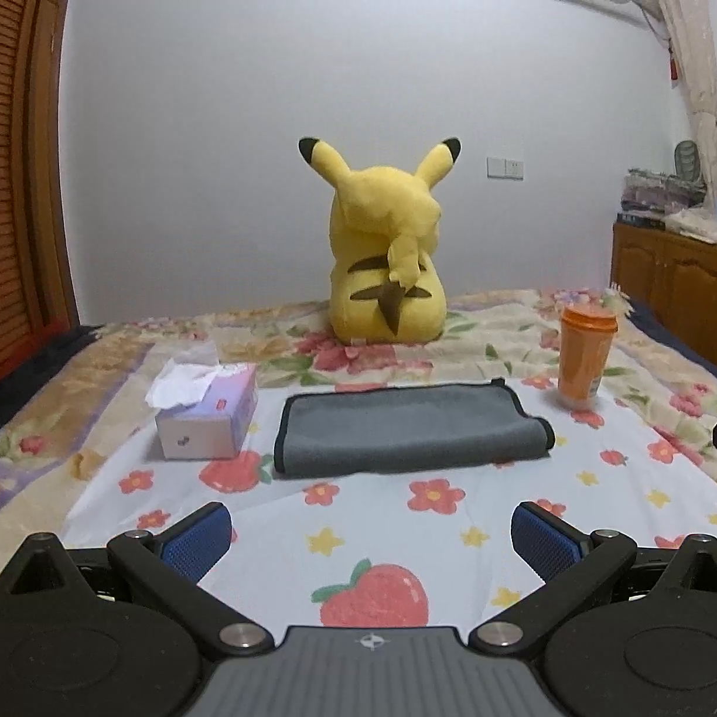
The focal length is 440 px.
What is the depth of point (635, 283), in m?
1.674
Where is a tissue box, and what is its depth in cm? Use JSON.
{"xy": [207, 410], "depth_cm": 43.7}
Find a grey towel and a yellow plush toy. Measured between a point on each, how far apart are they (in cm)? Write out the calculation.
Grey towel: at (406, 431), depth ≈ 47.9 cm
Yellow plush toy: at (388, 258), depth ≈ 75.1 cm
Gap in the image plane ≈ 29.1 cm
Depth gap = 75.1 − 47.9 = 27.2 cm
Distance = √(gap in the image plane² + depth gap²) = √(29.1² + 27.2²) = 39.8 cm
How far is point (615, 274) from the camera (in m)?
1.818
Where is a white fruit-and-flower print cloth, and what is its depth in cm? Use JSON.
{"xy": [429, 539], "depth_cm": 34.8}
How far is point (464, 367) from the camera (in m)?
0.726
